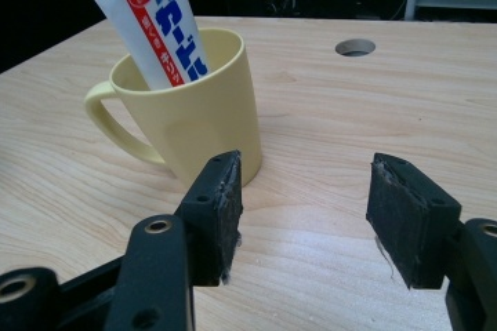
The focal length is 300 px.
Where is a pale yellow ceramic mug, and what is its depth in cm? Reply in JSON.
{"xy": [195, 117], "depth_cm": 17.6}
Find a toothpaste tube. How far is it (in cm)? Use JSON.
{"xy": [153, 24], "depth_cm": 15.7}
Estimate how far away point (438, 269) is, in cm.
7.7
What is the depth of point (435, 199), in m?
0.074
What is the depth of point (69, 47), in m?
0.544
